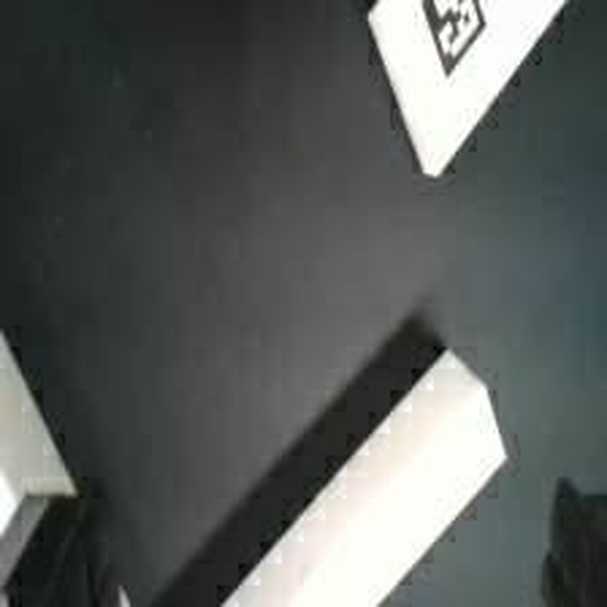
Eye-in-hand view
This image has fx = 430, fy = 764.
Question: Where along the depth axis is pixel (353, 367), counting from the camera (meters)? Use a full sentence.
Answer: The distance from the camera to pixel (353, 367) is 0.190 meters.

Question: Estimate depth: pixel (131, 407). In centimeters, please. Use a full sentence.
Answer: Pixel (131, 407) is at a depth of 17.6 centimeters.

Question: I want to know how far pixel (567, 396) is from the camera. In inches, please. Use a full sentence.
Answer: Pixel (567, 396) appears at a camera distance of 8.2 inches.

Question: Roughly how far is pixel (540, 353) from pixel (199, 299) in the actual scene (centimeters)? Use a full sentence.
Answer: From pixel (540, 353) to pixel (199, 299) it is 15.8 centimeters.

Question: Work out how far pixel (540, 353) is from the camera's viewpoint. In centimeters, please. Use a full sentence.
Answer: Pixel (540, 353) appears at a camera distance of 20.4 centimeters.

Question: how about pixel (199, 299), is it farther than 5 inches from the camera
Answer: yes

